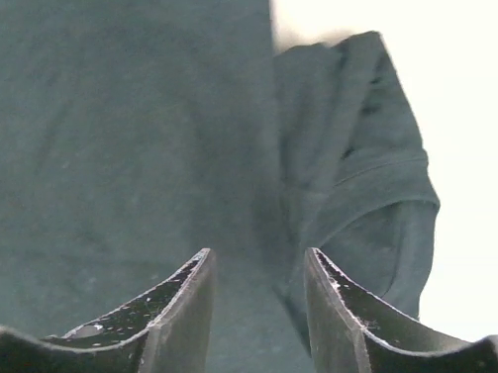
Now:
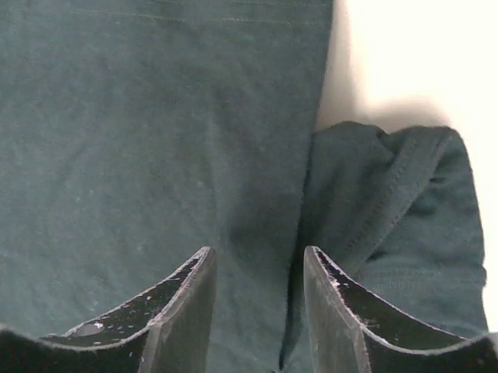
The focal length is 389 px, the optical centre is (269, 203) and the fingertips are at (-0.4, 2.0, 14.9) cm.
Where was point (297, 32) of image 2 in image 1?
out of view
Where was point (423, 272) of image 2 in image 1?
[382, 159]
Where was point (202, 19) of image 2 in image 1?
out of view
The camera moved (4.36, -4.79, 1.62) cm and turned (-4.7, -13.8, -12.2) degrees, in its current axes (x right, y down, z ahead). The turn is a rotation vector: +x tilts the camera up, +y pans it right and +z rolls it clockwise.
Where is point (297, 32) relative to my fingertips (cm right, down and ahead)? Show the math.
Same point in image 1: out of view, so can't triangulate
Depth by eye ≈ 15.2 cm
Right of the camera = (x - centre x) · depth / focal length = (297 - 269) · 15.2 / 389 = 1.1 cm
Down from the camera = (y - centre y) · depth / focal length = (32 - 203) · 15.2 / 389 = -6.7 cm
Offset = (right, down, depth) - fingertips = (1.1, -6.7, 15.2) - (-0.4, 2.0, 14.9) = (1.5, -8.7, 0.3) cm
Between the fingers? no
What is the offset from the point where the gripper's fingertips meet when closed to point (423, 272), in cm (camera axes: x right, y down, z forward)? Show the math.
Same point in image 1: (382, 159)
Lens distortion: small
Corrected for the turn = (382, 159) rotated by (4.7, 13.8, 12.2) degrees = (507, 159)
Disparity in y = 159 - 272 = -113 px
Pixels from centre = 159 - 203 = -44 px
Depth = (focal length · move down - pixels from centre · move ahead) / disparity = (389 · (-4.79) - (-44) · 1.62) / (-113) = (-1863.31 - (-71.28)) / (-113) = -1792.03 / (-113) = 15.9 cm
Right of the camera = (x - centre x) · depth / focal length = (423 - 269) · 15.9 / 389 = 6.3 cm
Down from the camera = (y - centre y) · depth / focal length = (272 - 203) · 15.9 / 389 = 2.8 cm
Offset = (right, down, depth) - fingertips = (6.3, 2.8, 15.9) - (-0.4, 2.0, 14.9) = (6.7, 0.8, 1.0) cm
Between the fingers? no
